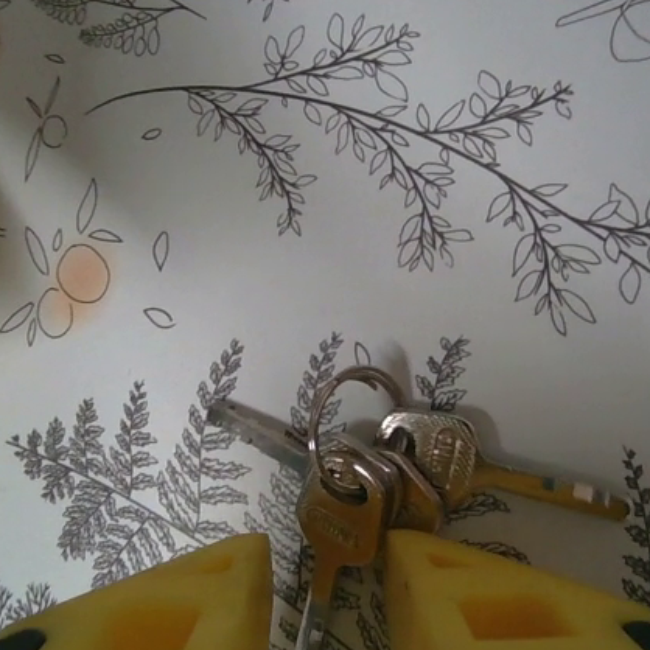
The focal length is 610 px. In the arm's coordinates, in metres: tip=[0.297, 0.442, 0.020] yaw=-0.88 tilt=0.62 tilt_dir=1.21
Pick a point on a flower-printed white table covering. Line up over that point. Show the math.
Flower-printed white table covering: pixel (568, 95)
Spot straight below the gripper: (331, 558)
Offset right in the image ≈ 0.037 m
Offset up in the image ≈ 0.069 m
Image right, in the arm's axes = (cos(yaw), sin(yaw)) = (cos(-0.88), sin(-0.88)) = (0.637, -0.771)
Image up, in the arm's axes = (-sin(yaw), cos(yaw)) = (0.771, 0.637)
Move = offset right × image right + offset up × image up = 0.037 × (0.637, -0.771) + 0.069 × (0.771, 0.637) = (0.077, 0.015) m
New position = tip + move = (0.297, 0.442) + (0.077, 0.015) = (0.374, 0.457) m
Distance to move = √(0.077² + 0.015²) = 0.078 m
Lined up to begin with (within 0.02 m)? 0.078 ≥ 0.02, so no
